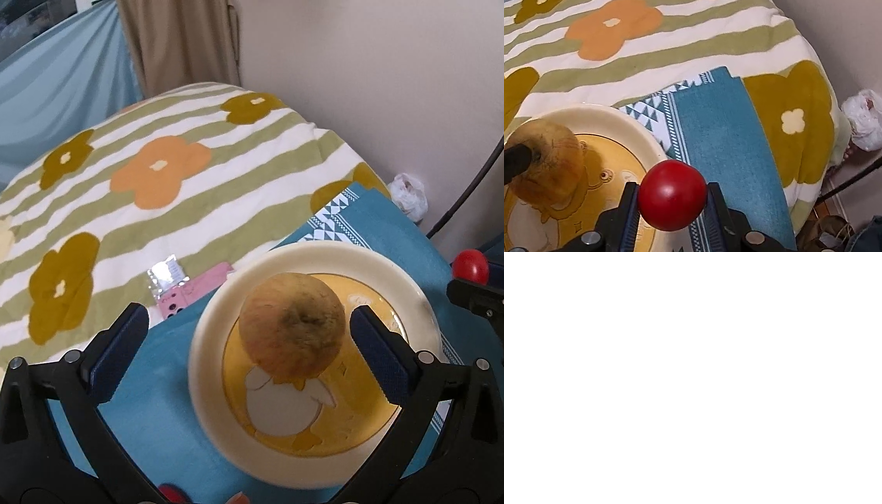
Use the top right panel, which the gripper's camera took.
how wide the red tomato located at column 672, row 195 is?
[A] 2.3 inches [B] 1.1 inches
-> B
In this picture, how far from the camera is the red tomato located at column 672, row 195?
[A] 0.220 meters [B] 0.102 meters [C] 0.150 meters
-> B
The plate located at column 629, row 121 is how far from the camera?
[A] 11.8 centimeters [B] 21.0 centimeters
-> B
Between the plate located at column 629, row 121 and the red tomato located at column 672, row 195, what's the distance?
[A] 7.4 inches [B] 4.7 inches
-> B
